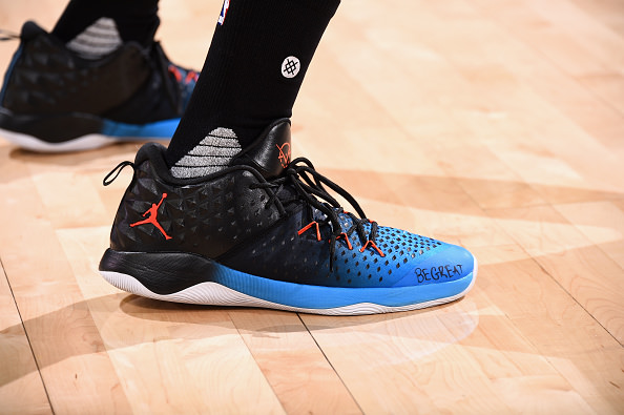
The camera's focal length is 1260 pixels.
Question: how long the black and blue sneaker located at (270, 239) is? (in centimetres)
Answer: 30.2 centimetres.

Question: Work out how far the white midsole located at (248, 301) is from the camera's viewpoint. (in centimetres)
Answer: 106.7 centimetres.

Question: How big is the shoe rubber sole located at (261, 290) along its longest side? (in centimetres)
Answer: 31.0 centimetres.

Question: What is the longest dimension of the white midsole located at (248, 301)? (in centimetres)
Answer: 30.3 centimetres.

